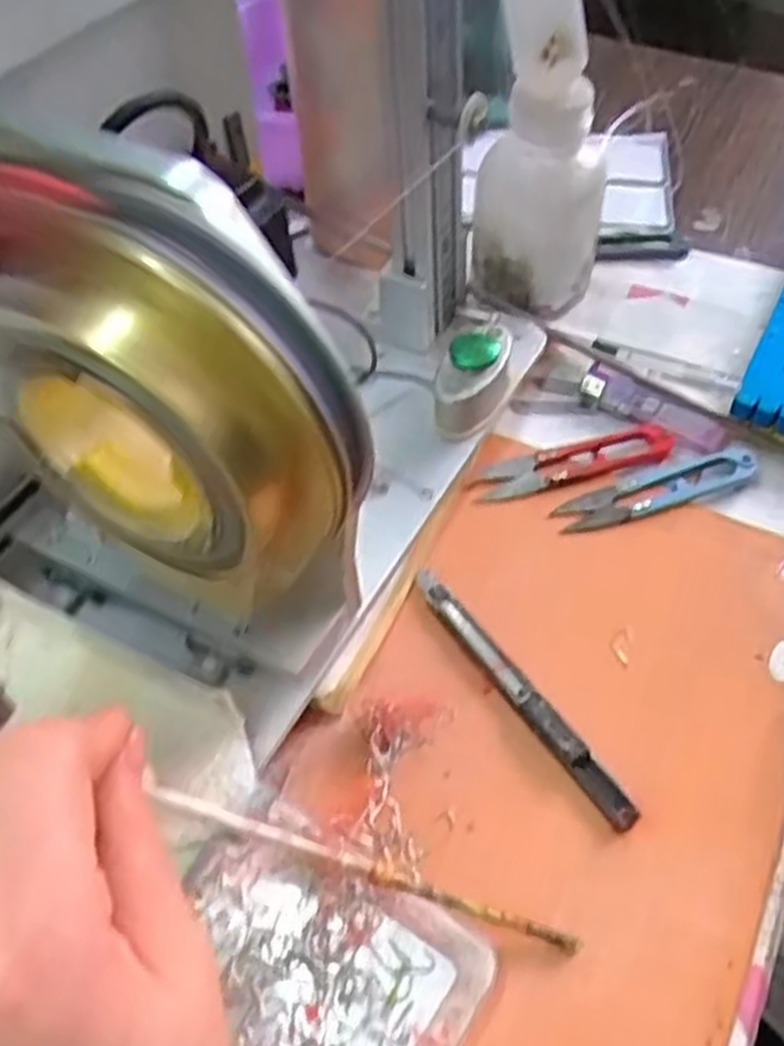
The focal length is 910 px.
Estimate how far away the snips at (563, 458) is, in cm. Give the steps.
Edge pixels: (476, 483), (669, 432)
Real size across the line of sight ≈ 9.7 cm
Apparent size = √((669 - 476)² + (483 - 432)²) = 200 px
Depth = focal length × real size / apparent size = 910 × 9.7 / 200 = 44.1 cm
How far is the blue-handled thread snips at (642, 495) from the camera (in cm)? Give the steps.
Edge pixels: (552, 516), (756, 458)
Real size across the line of sight ≈ 10.0 cm
Apparent size = √((756 - 552)² + (516 - 458)²) = 212 px
Depth = focal length × real size / apparent size = 910 × 10.0 / 212 = 42.9 cm
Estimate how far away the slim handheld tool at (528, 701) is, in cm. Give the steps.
Edge pixels: (420, 574), (633, 826)
Real size across the line of sight ≈ 13.3 cm
Apparent size = √((633 - 420)² + (826 - 574)²) = 330 px
Depth = focal length × real size / apparent size = 910 × 13.3 / 330 = 36.7 cm
